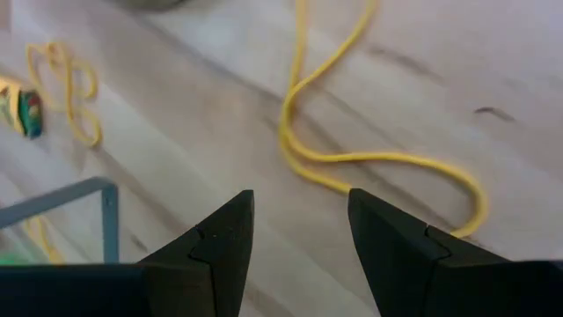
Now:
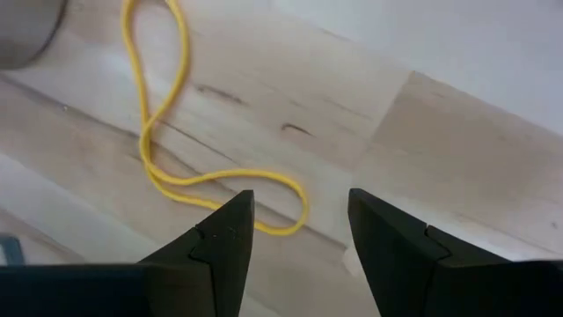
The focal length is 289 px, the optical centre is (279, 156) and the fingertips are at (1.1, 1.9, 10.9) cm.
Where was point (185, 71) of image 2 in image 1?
[362, 29]
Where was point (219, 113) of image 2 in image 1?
[394, 84]
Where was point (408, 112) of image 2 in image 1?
out of view
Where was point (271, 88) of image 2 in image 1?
[477, 60]
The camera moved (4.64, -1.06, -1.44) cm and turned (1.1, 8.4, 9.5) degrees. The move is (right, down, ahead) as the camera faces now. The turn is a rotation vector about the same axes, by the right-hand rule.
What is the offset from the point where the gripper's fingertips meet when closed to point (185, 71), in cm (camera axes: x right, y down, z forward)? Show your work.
Same point in image 1: (362, 29)
Lens distortion: small
With the camera's turn undone = (362, 29) rotated by (-1.1, -8.4, -9.5) degrees = (297, 31)
Disparity in x = 297 - 185 = 112 px
Pixels from centre = 297 - 279 = 18 px
Depth = (focal length * move right - pixels from centre * move ahead) / disparity = (289 * 4.64 - 18 * (-1.44)) / 112 = (1340.96 - (-25.92)) / 112 = 1366.88 / 112 = 12.2 cm
Right of the camera = (x - centre x) * depth / focal length = (185 - 279) * 12.2 / 289 = -4.0 cm
Down from the camera = (y - centre y) * depth / focal length = (71 - 156) * 12.2 / 289 = -3.6 cm
Offset = (right, down, depth) - fingertips = (-4.0, -3.6, 12.2) - (1.1, 1.9, 10.9) = (-5.1, -5.5, 1.3) cm
If I closed now, would that point be between the fingertips? no
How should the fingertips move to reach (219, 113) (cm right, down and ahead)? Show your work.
Same point in image 1: (394, 84)
Lens distortion: small
With the camera's turn undone = (394, 84) rotated by (-1.1, -8.4, -9.5) degrees = (335, 79)
Disparity in x = 335 - 219 = 116 px
Pixels from centre = 335 - 279 = 56 px
Depth = (focal length * move right - pixels from centre * move ahead) / disparity = (289 * 4.64 - 56 * (-1.44)) / 116 = (1340.96 - (-80.64)) / 116 = 1421.6 / 116 = 12.3 cm
Right of the camera = (x - centre x) * depth / focal length = (219 - 279) * 12.3 / 289 = -2.6 cm
Down from the camera = (y - centre y) * depth / focal length = (113 - 156) * 12.3 / 289 = -1.8 cm
Offset = (right, down, depth) - fingertips = (-2.6, -1.8, 12.3) - (1.1, 1.9, 10.9) = (-3.7, -3.7, 1.4) cm
If I closed now, would that point be between the fingertips? no
